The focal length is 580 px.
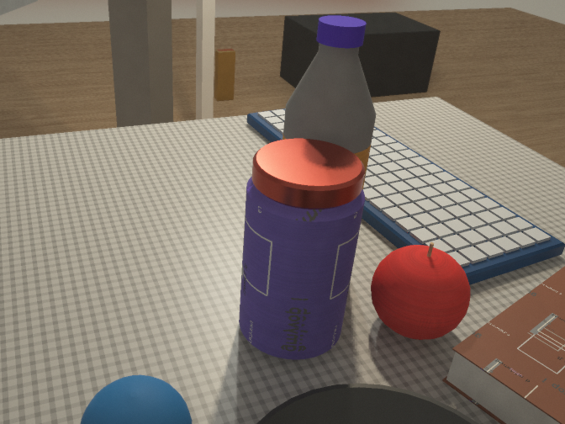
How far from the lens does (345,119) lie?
37.2 cm

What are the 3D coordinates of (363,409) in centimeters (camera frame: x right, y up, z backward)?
(4.6, -11.2, -33.1)

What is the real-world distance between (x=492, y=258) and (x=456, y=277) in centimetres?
11.3

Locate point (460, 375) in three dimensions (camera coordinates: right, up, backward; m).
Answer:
(0.111, -0.103, -0.368)

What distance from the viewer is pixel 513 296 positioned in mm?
461

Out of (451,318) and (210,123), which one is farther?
(210,123)

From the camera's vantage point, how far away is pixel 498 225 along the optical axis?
0.520 m

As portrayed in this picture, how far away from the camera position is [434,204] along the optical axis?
0.542m

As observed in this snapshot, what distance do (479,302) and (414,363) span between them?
0.094 m

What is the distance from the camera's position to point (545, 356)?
364mm

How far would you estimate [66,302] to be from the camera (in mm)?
409

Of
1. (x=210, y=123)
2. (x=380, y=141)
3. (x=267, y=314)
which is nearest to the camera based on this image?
(x=267, y=314)

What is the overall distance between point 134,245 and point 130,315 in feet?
0.285

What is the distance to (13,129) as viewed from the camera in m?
2.575

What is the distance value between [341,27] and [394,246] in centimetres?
21.8

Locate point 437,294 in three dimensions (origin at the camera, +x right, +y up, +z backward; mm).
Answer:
(99, -52, -373)

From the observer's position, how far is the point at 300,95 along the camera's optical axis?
0.381m

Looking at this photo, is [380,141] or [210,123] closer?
[380,141]

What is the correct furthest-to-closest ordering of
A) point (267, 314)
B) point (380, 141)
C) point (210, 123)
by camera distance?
point (210, 123), point (380, 141), point (267, 314)

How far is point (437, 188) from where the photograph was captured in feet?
1.874

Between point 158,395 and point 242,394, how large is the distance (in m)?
0.085
